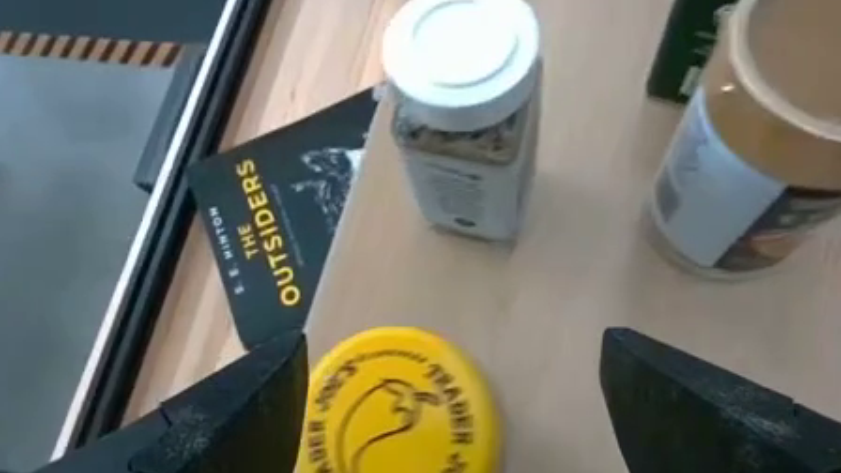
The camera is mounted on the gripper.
Query: After an up-down flip of the picture, where would the white-lidded jar seen at [462, 104] sit relative to the wide tan round jar seen at [813, 94]: left or right?
Result: left
Query: Loading items starting from the right side of the image, is the yellow-lidded jar seen at [402, 432] loaded before or after the wide tan round jar seen at [813, 94]?
Result: after
Query: Was the camera aimed too far left to have the book centred?
Result: no
Query: If you push the book sideways from its left side, as seen from the camera, does it move away from the gripper or toward the gripper?
Result: toward the gripper
